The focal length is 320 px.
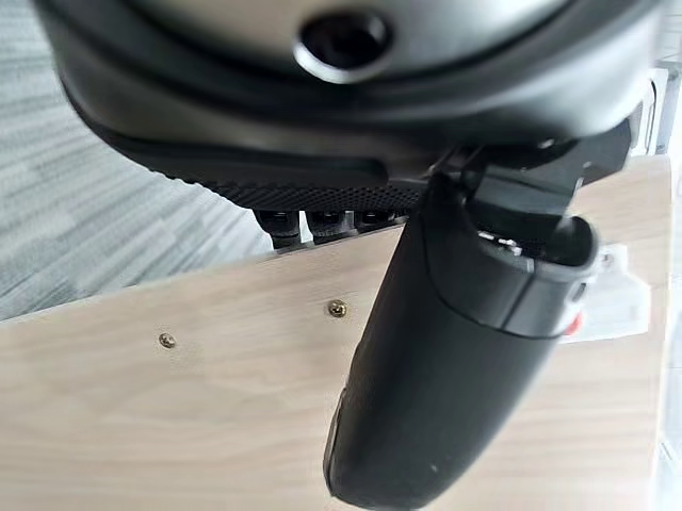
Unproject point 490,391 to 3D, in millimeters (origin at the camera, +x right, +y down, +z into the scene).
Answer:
(27, 25, 65)

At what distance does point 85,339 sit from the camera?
21.7 centimetres

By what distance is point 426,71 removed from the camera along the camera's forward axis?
1.69 inches

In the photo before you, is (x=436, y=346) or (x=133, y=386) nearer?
(x=436, y=346)

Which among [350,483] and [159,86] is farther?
[350,483]

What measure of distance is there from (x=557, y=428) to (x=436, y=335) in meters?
0.137

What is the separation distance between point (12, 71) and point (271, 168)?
1.036m

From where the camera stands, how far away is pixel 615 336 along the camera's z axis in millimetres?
132

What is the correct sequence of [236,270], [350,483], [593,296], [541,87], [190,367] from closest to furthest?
1. [541,87]
2. [350,483]
3. [593,296]
4. [236,270]
5. [190,367]

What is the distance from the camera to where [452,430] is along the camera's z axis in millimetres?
70

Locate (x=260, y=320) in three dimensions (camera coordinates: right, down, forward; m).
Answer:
(-0.051, 0.028, 0.172)

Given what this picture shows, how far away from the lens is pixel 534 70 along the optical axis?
4.0cm

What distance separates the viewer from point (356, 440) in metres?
0.078

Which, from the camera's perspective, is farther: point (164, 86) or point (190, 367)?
point (190, 367)

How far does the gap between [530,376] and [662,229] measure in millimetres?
106

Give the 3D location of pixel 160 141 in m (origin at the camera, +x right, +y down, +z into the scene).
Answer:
(-0.035, -0.023, 0.057)

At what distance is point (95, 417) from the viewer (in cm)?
23.8

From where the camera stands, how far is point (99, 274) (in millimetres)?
758

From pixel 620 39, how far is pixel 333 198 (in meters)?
0.070

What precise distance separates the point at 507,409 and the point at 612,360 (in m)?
0.104

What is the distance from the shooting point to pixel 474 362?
0.062 meters

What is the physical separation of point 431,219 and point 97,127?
6.5 centimetres

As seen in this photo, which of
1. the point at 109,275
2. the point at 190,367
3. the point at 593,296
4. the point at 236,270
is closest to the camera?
the point at 593,296
